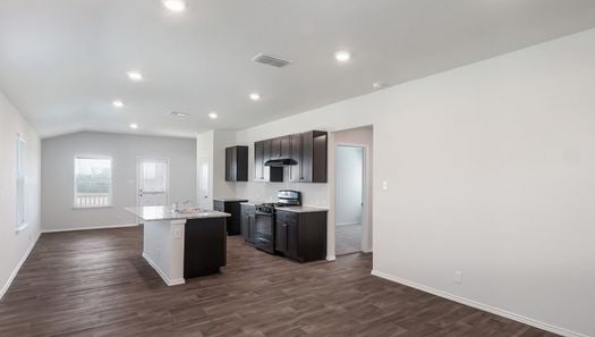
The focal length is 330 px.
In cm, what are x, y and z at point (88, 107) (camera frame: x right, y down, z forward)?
(-362, -106, 607)

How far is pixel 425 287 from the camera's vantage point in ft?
13.6

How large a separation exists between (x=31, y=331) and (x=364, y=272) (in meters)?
3.95

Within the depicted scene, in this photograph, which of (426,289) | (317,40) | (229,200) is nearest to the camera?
(317,40)

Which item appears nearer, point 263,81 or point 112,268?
point 263,81

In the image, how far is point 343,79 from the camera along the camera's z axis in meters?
4.36

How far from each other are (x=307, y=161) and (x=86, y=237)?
6019mm

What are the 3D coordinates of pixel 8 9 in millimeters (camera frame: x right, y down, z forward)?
(-1884, -1037, 2320)

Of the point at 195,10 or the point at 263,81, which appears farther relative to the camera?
the point at 263,81

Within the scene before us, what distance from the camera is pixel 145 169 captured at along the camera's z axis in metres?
10.5

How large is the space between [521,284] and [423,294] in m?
1.15

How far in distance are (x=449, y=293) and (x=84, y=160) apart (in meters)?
9.89

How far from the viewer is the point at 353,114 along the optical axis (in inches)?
213

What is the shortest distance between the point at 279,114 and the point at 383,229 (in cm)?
321

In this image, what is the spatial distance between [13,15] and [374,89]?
152 inches

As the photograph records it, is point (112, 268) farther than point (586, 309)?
Yes

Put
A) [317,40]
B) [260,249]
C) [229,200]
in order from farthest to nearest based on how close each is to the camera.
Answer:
[229,200] → [260,249] → [317,40]

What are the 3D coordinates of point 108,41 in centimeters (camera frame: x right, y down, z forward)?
(-169, -114, 312)

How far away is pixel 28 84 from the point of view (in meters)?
4.15

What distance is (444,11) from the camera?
253cm

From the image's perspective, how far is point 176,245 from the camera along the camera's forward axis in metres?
4.70

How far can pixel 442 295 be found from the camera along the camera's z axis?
3923 mm

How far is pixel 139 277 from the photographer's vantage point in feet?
16.3
